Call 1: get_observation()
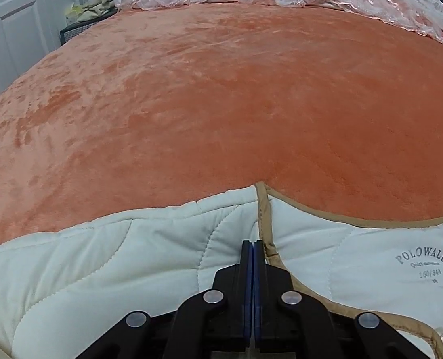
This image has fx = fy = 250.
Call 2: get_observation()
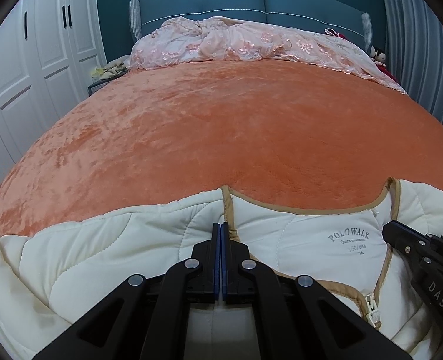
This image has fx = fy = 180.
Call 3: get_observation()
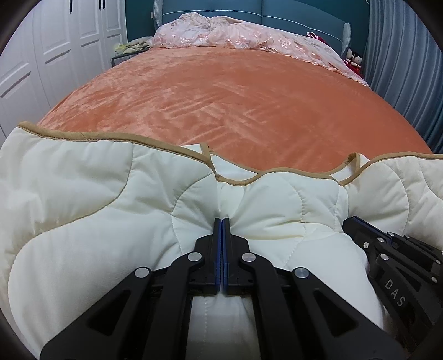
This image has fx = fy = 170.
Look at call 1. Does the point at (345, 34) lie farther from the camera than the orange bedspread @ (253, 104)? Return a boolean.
True
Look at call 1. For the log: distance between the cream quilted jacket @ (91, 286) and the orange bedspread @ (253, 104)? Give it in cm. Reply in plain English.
approx 16.7 cm
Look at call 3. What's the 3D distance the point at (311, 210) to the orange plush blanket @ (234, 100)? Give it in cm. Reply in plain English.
~22.3 cm
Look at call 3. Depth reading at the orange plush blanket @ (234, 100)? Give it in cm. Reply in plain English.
It's roughly 26.4 cm from the lens.
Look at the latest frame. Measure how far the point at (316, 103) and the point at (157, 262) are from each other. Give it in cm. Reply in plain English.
I get 38.4 cm.
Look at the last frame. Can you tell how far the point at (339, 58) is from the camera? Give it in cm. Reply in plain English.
Around 83.9 cm.
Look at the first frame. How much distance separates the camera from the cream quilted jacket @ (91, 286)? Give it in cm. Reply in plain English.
Around 9.8 cm.
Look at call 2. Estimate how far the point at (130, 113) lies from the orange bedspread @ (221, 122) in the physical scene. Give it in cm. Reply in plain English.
Looks like 17.7 cm.
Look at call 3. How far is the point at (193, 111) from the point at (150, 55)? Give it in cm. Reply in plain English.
Roughly 77.0 cm in a straight line.
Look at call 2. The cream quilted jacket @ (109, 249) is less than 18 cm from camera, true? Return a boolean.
True
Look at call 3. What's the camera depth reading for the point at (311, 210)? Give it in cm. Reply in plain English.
The camera is 11.0 cm from the point at (311, 210).
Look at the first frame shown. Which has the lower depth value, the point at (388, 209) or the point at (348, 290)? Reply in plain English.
The nearer one is the point at (348, 290).
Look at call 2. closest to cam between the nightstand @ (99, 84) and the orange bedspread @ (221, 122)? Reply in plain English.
It's the orange bedspread.
